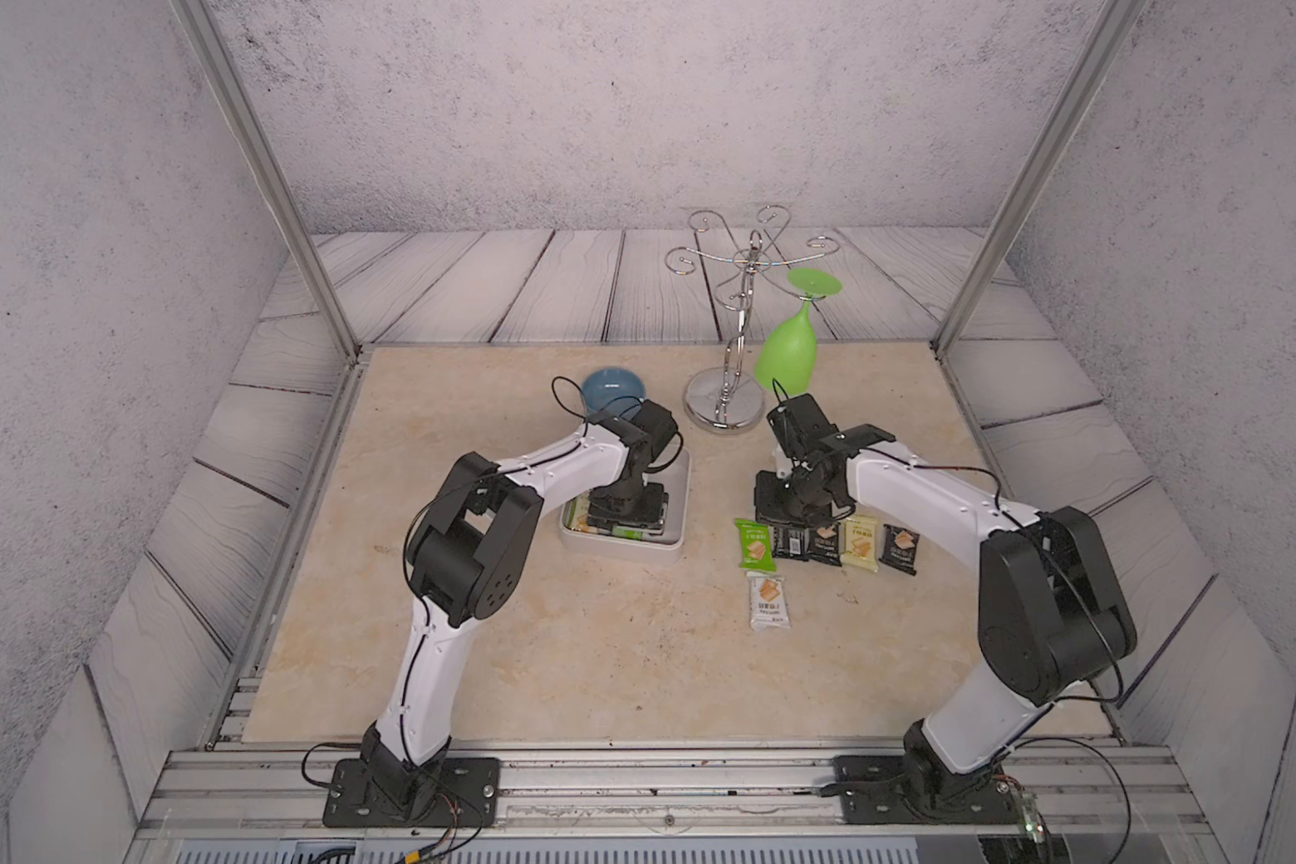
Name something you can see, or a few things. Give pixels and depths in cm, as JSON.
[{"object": "pale yellow cookie packet", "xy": [860, 533], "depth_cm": 95.9}, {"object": "white cookie packet", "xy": [769, 606], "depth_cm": 88.2}, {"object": "green cookie packet", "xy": [756, 542], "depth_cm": 94.9}, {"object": "blue ceramic bowl", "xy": [605, 392], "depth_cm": 112.7}, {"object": "green plastic wine glass", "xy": [787, 351], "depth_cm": 89.6}, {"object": "chrome wine glass rack", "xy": [729, 400], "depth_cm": 112.6}]
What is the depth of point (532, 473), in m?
0.601
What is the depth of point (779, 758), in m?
0.778
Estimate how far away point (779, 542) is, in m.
0.949
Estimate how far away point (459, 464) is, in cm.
58.3
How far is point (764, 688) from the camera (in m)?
0.831
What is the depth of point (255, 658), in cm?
87.4
